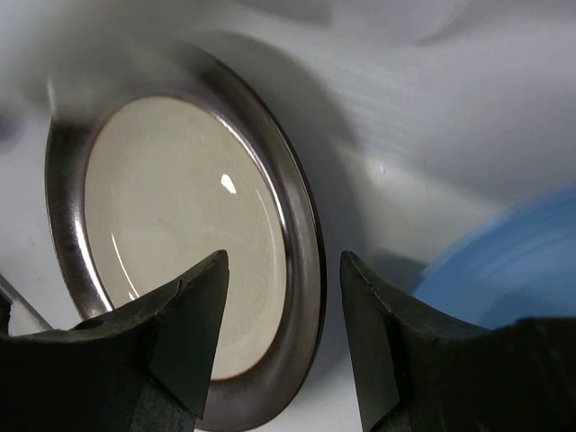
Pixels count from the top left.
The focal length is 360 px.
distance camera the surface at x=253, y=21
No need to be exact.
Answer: approx. 7 in
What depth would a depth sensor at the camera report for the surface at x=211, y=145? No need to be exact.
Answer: approx. 7 in
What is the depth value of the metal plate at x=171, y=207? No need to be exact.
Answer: approx. 9 in
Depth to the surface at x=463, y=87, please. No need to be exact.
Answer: approx. 5 in
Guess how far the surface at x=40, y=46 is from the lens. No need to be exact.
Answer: approx. 10 in
